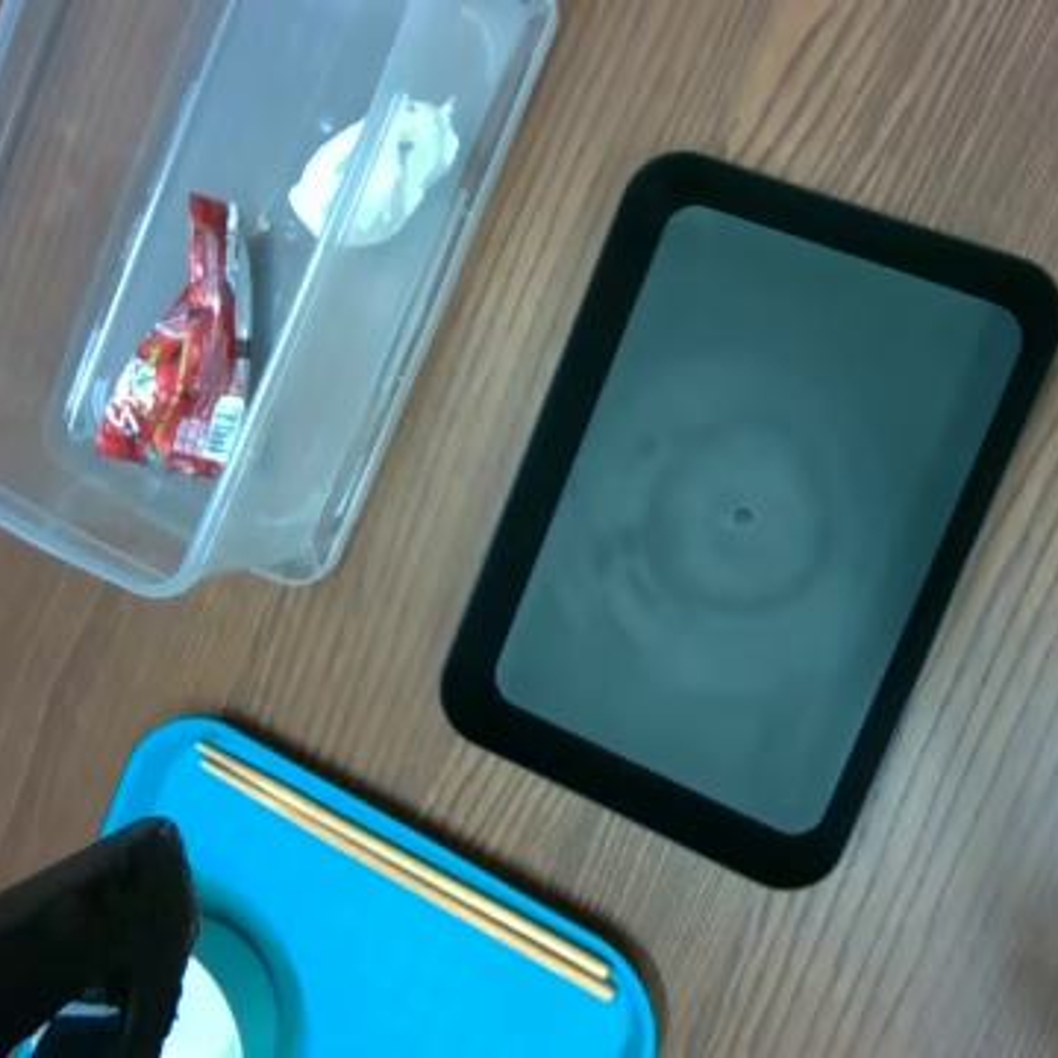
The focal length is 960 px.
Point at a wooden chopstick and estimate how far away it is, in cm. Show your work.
Position in the image: (436, 886)
Edges: (204, 758), (612, 985)
Apparent span = sqrt((612 - 204)^2 + (985 - 758)^2) = 467 px
Actual span: about 23.8 cm
Depth = focal length * actual span / apparent span = 960 * 23.8 / 467 = 48.9 cm
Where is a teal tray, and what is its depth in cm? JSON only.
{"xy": [398, 983], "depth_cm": 47.1}
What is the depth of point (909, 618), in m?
0.41
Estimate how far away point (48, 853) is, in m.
0.52
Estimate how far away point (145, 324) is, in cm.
49.6
